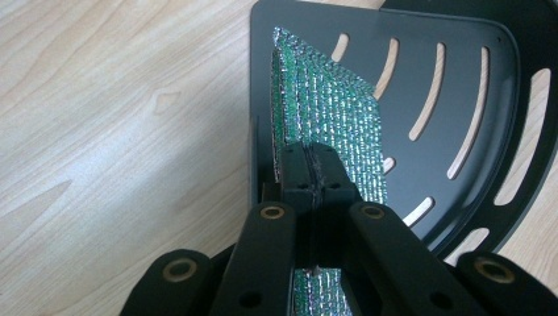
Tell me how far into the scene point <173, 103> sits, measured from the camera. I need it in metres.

0.188 meters

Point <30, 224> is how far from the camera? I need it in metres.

0.164 meters

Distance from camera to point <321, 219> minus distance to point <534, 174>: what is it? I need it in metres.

-0.102 meters

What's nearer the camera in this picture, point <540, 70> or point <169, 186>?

Point <169, 186>

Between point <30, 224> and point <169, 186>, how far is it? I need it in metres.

0.079 meters

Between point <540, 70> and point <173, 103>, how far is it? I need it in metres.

0.274 meters

